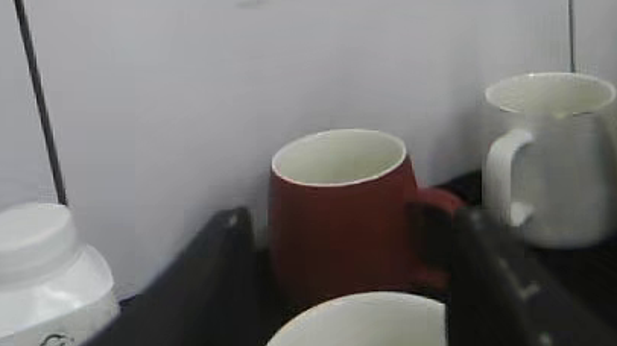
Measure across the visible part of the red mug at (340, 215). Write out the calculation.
Actual span ≈ 10.6 cm
Edges: (270, 224), (460, 200)
Span in pixels = √((460 - 270)² + (224 - 200)²) = 192 px
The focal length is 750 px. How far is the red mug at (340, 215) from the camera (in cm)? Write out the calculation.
Distance from the camera = focal length × actual span / span in pixels = 750 × 10.6 / 192 = 41.4 cm
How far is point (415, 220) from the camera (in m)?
0.411
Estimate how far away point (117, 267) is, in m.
0.447
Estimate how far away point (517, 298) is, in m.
0.092
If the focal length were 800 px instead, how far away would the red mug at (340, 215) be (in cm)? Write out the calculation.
Distance from the camera = focal length × actual span / span in pixels = 800 × 10.6 / 192 = 44.2 cm
